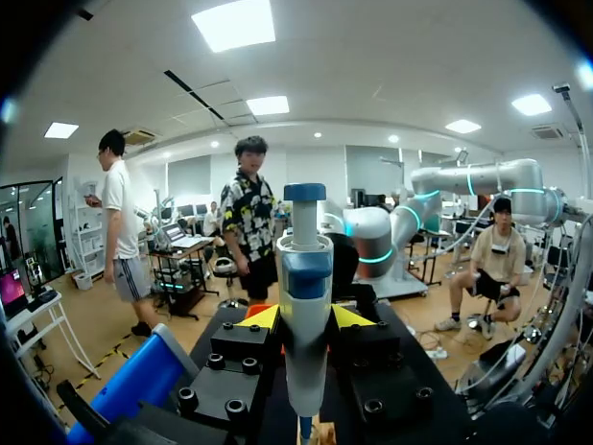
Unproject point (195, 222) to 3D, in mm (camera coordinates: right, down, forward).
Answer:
(-2565, -4, 4722)

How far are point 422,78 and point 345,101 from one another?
4.257 feet

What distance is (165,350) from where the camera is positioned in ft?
0.63

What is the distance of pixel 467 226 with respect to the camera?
2282mm

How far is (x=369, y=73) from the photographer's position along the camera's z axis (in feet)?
5.93

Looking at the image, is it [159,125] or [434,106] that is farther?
[159,125]

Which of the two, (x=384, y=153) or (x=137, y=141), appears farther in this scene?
(x=384, y=153)

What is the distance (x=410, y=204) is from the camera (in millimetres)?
571

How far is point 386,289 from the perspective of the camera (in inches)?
83.23

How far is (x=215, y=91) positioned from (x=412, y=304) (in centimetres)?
351.1

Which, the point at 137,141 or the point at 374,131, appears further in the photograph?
the point at 374,131

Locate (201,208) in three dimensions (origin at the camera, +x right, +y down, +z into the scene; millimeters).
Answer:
(-2665, -407, 5314)

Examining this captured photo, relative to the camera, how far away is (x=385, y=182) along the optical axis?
17.312 ft

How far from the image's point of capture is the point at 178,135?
3485 millimetres

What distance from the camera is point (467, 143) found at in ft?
11.21

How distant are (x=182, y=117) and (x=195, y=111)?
0.959 ft

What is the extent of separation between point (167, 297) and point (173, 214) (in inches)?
58.42

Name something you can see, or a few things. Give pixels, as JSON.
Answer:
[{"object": "pipette", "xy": [305, 296]}]
